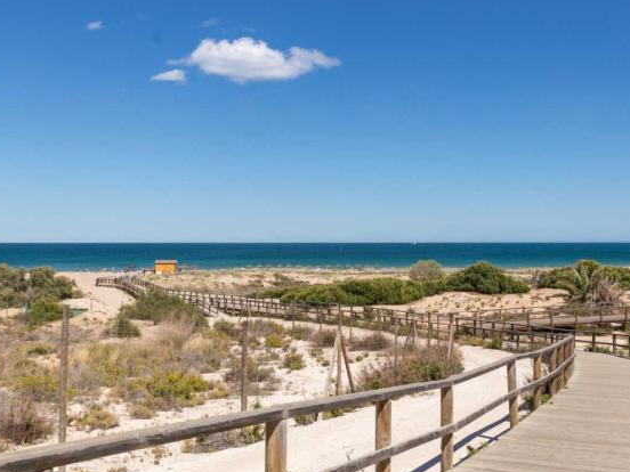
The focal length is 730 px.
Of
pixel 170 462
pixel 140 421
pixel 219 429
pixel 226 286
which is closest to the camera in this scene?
pixel 219 429

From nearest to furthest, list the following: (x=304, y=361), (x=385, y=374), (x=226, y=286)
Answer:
(x=385, y=374), (x=304, y=361), (x=226, y=286)

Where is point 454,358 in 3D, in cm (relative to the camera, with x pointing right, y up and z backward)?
(469, -411, -2403)

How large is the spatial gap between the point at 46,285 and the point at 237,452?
43390 mm

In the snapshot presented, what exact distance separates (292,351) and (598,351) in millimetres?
12290

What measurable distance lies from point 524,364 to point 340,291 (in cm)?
2729

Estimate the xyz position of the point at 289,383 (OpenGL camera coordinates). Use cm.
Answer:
(-72, -432, -2135)

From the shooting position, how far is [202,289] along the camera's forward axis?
68.7 metres

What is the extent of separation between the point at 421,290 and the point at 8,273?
3770 centimetres

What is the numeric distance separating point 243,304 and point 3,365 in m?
26.3

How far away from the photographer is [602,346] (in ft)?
107

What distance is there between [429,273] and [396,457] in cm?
5735

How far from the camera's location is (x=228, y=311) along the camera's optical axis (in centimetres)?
4495

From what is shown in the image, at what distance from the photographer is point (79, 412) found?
16.5 meters

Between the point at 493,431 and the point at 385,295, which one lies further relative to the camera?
the point at 385,295

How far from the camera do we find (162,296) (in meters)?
42.9

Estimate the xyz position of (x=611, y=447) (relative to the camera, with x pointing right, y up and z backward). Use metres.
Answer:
(3.81, -2.73, -9.09)

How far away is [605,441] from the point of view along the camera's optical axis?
9486 millimetres

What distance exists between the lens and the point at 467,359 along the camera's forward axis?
27.2 m

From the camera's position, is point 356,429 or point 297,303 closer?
point 356,429

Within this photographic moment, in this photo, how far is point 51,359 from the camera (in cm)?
2321

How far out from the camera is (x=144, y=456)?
13463mm

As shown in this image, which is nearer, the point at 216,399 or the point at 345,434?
the point at 345,434
